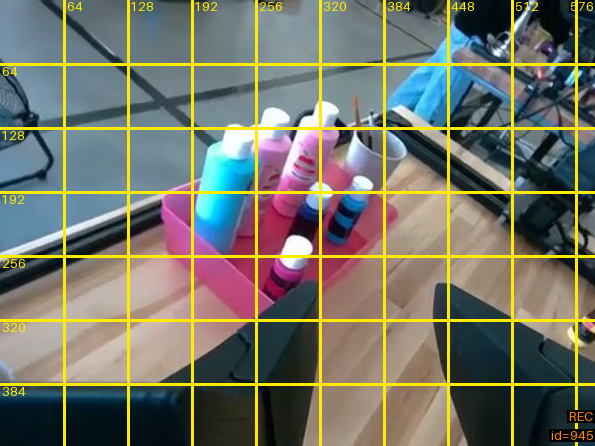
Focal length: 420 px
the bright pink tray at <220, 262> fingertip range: 32.4 centimeters.
